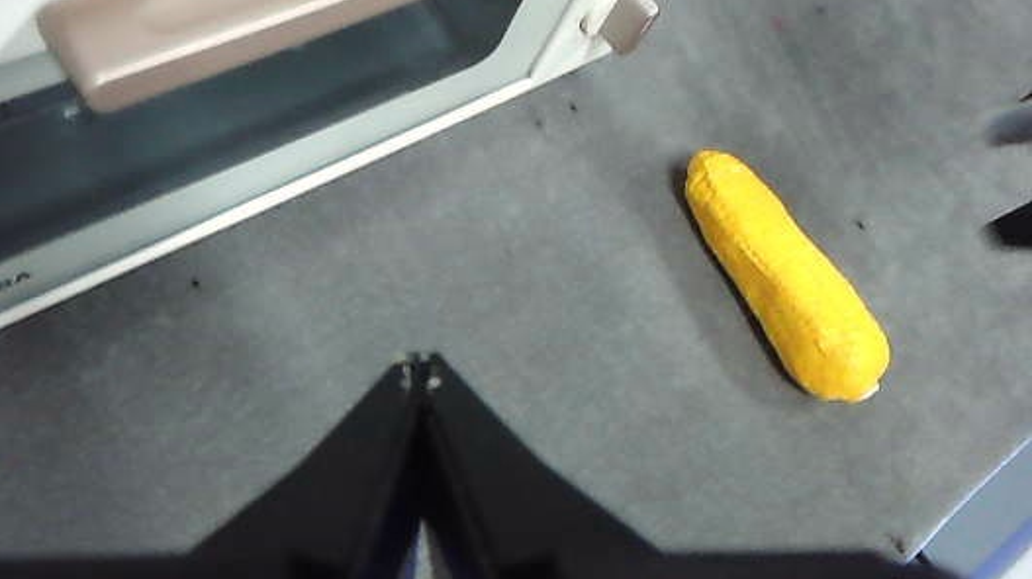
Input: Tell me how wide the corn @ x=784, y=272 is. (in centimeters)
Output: It measures about 4.2 cm.
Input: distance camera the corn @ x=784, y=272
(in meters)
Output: I'd say 0.404 m.
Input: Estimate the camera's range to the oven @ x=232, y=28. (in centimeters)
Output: The camera is 20.8 cm from the oven @ x=232, y=28.
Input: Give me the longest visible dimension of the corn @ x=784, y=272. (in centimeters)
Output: around 13.4 cm
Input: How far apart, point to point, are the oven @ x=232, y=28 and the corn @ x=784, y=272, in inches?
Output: Somewhere around 11.6 in.
